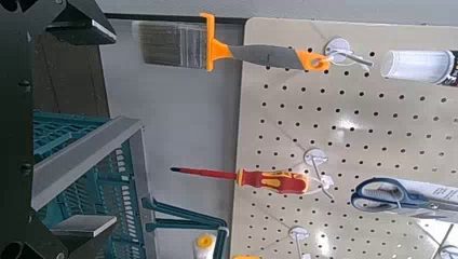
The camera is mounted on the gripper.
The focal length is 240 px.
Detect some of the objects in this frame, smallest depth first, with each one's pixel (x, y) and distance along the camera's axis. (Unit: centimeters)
- clear plastic cap bottle: [425, 66]; 24.9 cm
- orange gray paintbrush: [162, 43]; 28.2 cm
- blue scissors: [374, 194]; 31.8 cm
- red screwdriver: [280, 181]; 32.5 cm
- white metal hook: [338, 50]; 33.0 cm
- teal plastic basket: [108, 188]; 33.1 cm
- white pegboard: [367, 125]; 37.0 cm
- white metal hook: [314, 158]; 40.1 cm
- white metal hook: [297, 233]; 46.9 cm

